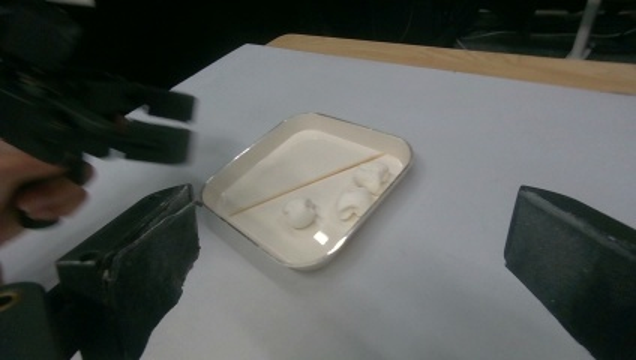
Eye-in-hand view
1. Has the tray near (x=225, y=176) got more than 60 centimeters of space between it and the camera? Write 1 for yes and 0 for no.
0
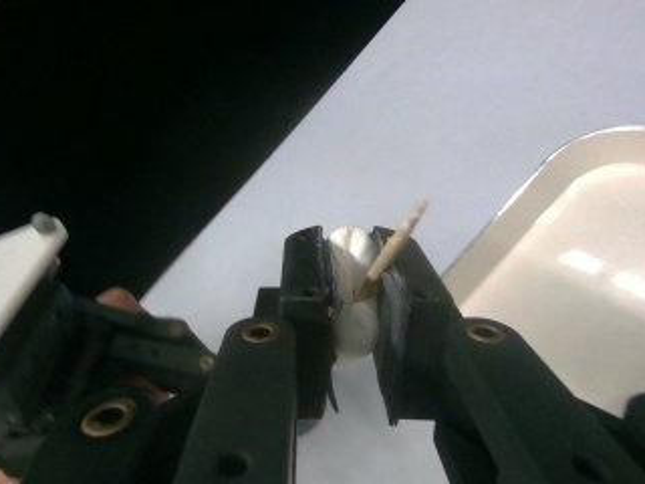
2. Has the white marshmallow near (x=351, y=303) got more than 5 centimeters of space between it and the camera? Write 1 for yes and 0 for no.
1
